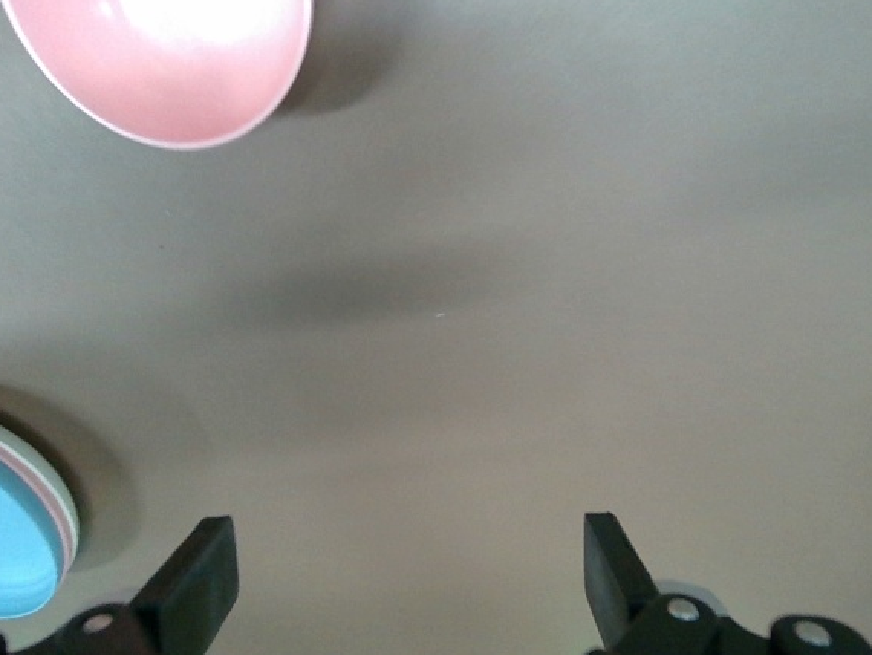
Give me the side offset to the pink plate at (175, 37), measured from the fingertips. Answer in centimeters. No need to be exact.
13 centimeters left
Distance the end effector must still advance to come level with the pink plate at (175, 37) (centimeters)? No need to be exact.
~17 centimeters
